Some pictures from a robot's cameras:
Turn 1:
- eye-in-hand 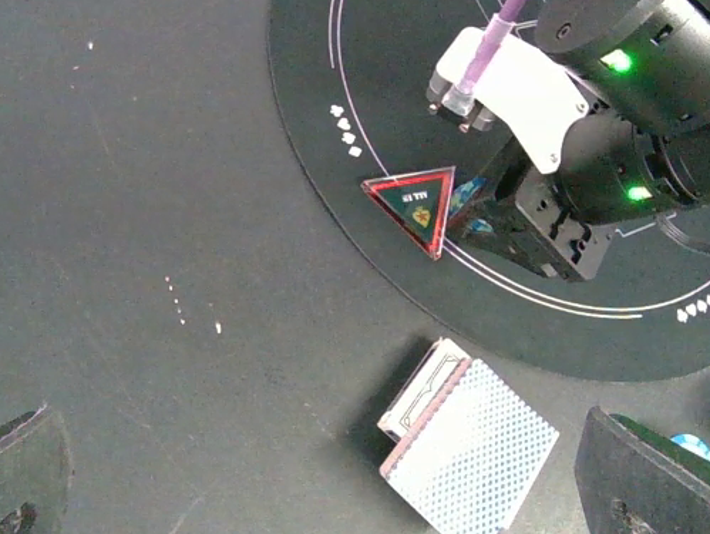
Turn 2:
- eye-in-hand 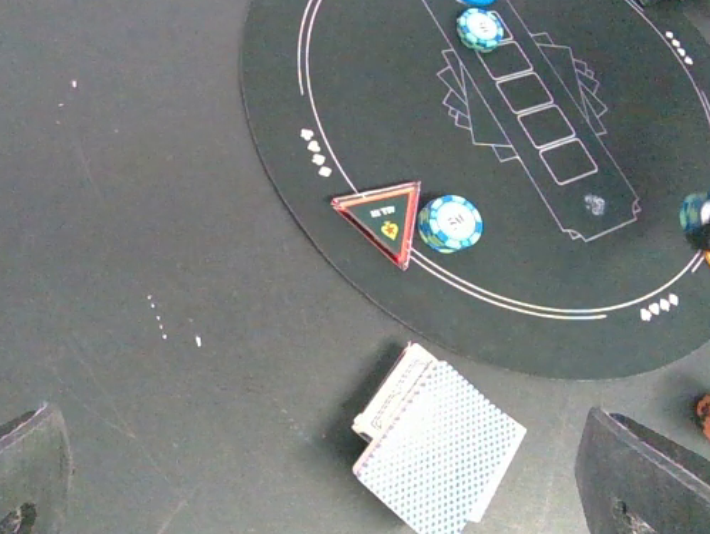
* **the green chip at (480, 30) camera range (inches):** 19.0
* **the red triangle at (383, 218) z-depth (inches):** 15.7
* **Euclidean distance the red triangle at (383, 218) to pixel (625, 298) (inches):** 7.8
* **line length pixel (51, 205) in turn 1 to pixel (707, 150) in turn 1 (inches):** 12.9
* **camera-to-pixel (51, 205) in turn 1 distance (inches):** 12.3
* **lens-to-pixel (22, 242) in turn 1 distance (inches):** 11.9
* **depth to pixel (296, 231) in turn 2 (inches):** 15.1
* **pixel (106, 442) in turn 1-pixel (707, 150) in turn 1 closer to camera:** pixel (707, 150) in turn 1
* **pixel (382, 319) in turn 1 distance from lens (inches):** 13.8
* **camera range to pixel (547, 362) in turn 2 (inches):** 15.7
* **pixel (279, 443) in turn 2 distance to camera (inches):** 13.1
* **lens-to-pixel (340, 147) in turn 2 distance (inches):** 16.3
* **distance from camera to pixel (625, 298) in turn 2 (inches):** 17.2
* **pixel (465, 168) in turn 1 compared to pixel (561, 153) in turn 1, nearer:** pixel (561, 153) in turn 1
